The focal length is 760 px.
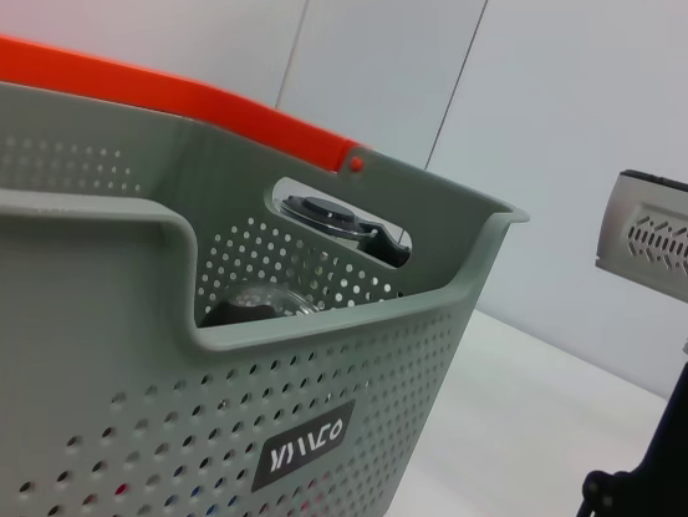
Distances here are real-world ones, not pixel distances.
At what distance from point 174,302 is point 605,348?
80.4 cm

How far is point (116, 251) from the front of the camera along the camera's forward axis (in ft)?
0.553

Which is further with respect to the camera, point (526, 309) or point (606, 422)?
point (526, 309)

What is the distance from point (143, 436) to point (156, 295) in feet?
0.147

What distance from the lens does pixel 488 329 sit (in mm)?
900

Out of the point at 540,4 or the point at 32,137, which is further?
the point at 540,4

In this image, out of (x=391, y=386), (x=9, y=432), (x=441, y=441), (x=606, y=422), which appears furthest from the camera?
(x=606, y=422)

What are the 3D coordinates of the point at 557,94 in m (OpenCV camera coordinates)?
(0.256, -0.197, 0.918)

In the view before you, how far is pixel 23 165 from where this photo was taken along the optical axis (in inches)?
16.85

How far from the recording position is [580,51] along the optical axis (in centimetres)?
90.2

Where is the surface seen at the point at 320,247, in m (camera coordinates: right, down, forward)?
(-0.015, -0.007, 0.489)

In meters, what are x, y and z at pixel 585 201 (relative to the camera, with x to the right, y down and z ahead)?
(0.287, -0.068, 0.909)

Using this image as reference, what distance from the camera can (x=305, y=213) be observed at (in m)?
0.616

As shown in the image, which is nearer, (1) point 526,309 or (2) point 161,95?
(2) point 161,95

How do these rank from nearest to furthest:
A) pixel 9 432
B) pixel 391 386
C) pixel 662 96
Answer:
pixel 9 432, pixel 391 386, pixel 662 96

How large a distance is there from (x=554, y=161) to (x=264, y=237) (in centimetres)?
53.0

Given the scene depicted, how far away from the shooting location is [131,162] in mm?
485

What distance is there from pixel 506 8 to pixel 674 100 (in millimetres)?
230

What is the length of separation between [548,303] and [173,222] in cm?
82.0

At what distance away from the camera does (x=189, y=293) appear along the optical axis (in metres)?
0.184

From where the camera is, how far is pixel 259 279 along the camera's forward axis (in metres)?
0.508

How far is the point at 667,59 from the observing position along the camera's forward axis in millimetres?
854

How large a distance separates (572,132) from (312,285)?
1.767ft
